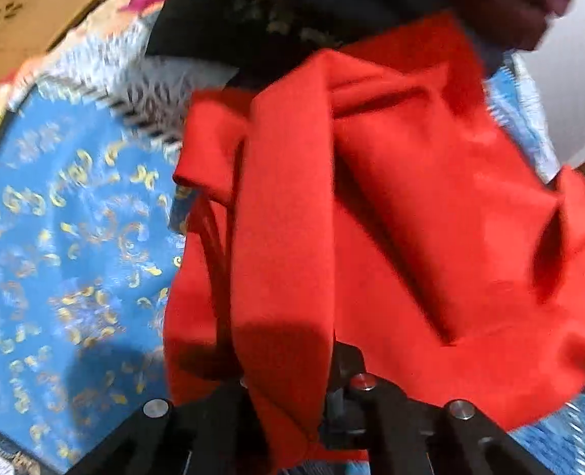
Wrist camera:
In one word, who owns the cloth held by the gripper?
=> Unknown
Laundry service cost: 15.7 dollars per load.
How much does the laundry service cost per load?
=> 15.7 dollars
Which is further into the scene, the spot at (x=172, y=128) or the spot at (x=78, y=212)?
=> the spot at (x=172, y=128)
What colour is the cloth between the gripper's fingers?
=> The cloth between the gripper's fingers is red.
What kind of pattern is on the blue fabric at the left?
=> A floral pattern
Tell me how far it is between the spot at (x=172, y=128) and the patterned bedspread @ (x=55, y=244). Measure in cm. Round it.
=> 10cm
Which sits further from the lens, the spot at (x=287, y=442) or the spot at (x=205, y=298)?
=> the spot at (x=205, y=298)
between the patterned bedspread @ (x=55, y=244) and the spot at (x=150, y=23) which is further from camera
=> the spot at (x=150, y=23)
